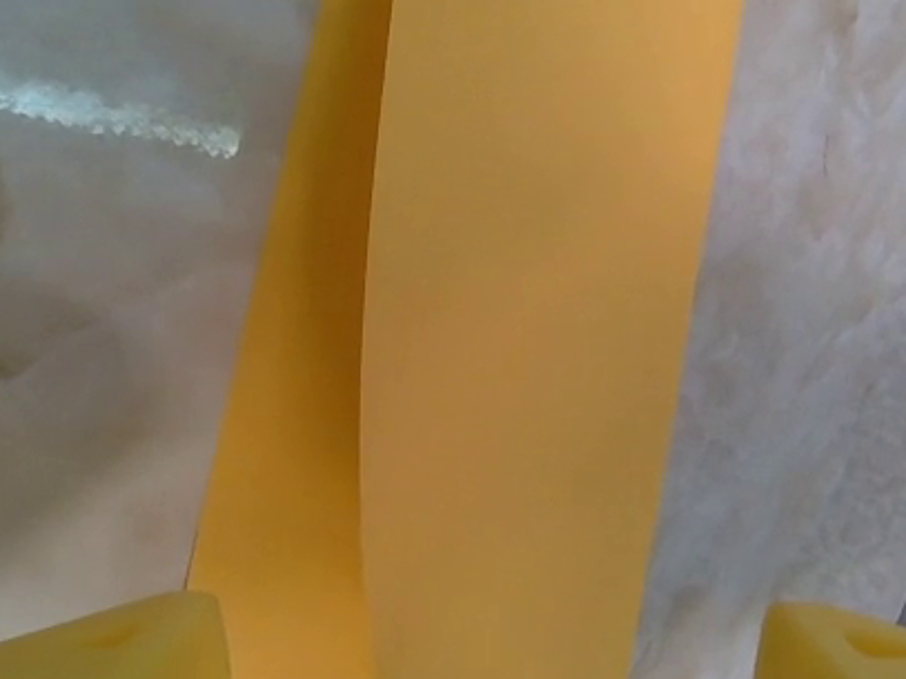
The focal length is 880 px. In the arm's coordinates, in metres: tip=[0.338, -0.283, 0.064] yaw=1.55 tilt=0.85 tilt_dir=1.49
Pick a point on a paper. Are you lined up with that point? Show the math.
Paper: at (435, 495)
Spot straight below the gripper: (233, 455)
Gap right in the image: about 0.036 m
Gap up in the image: about -0.026 m
Image right, in the arm's axes = (cos(yaw), sin(yaw)) = (cos(1.55), sin(1.55)) = (0.021, 1.000)
Image up, in the arm's axes = (-sin(yaw), cos(yaw)) = (-1.000, 0.021)
Move = gap right * image right + gap up * image up = 0.036 * (0.021, 1.000) + (-0.026) * (-1.000, 0.021) = (0.027, 0.035) m
New position = tip + move = (0.338, -0.283) + (0.027, 0.035) = (0.365, -0.248) m
Length of the move = sqrt(0.027^2 + 0.035^2) = 0.044 m
Lined up (within 0.02 m)? 0.044 >= 0.02, so no
